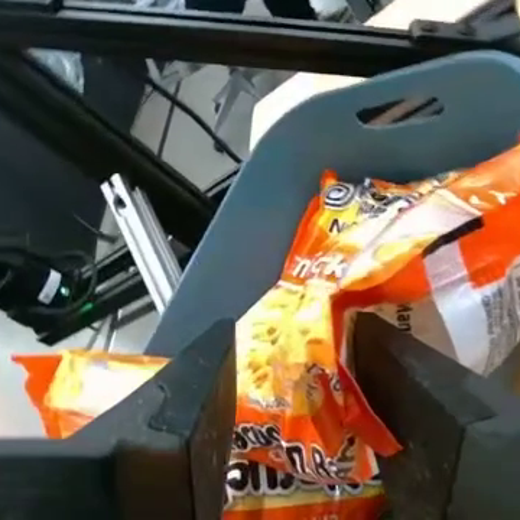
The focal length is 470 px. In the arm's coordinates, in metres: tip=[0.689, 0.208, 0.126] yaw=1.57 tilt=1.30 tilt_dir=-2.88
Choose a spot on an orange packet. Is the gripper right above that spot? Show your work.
Orange packet: pixel (283, 367)
Going straight down, the gripper lands at: (292, 340)
Offset right in the picture ≈ -0.002 m
Offset up in the picture ≈ -0.007 m
Picture right, in the arm's axes = (cos(yaw), sin(yaw)) = (cos(1.57), sin(1.57)) = (0.001, 1.000)
Picture up, in the arm's axes = (-sin(yaw), cos(yaw)) = (-1.000, 0.001)
Move = offset right * picture right + offset up * picture up = -0.002 * (0.001, 1.000) + (-0.007) * (-1.000, 0.001) = (0.007, -0.002) m
Goal = tip + move = (0.689, 0.208) + (0.007, -0.002) = (0.696, 0.206) m
Distance to move = sqrt(0.007^2 + (-0.002)^2) = 0.007 m
Lined up (within 0.02 m)? 0.007 < 0.02, so yes
